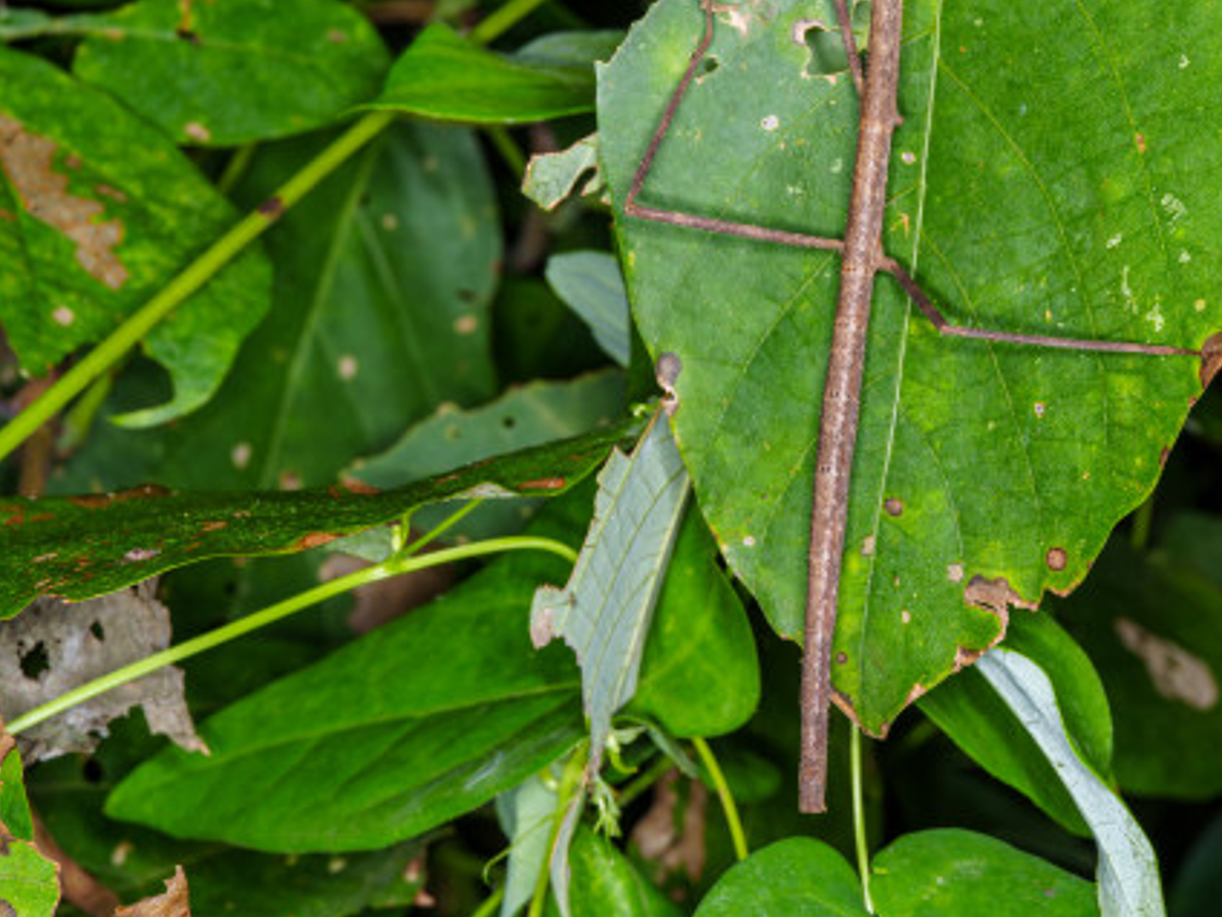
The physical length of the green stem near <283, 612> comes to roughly 0.05 metres.
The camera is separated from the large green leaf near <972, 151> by 0.20 metres.
